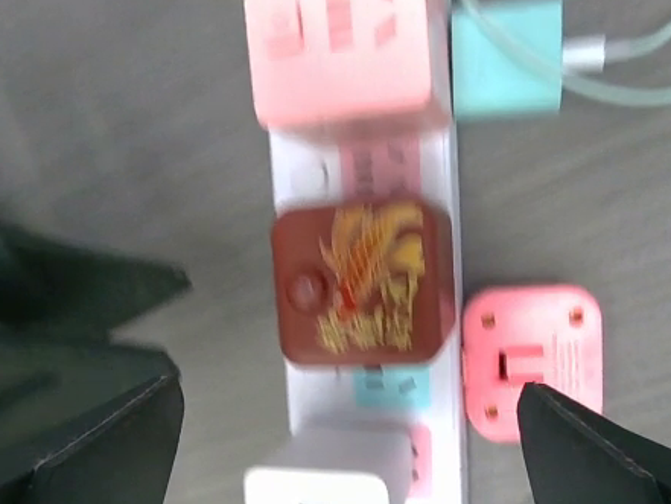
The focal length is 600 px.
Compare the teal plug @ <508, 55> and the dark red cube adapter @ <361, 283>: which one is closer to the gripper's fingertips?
The dark red cube adapter
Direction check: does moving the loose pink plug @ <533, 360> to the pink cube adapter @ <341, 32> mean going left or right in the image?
Left
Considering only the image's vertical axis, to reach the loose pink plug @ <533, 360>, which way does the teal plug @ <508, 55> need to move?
Down
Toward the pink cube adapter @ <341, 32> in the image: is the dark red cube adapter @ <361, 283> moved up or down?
Up
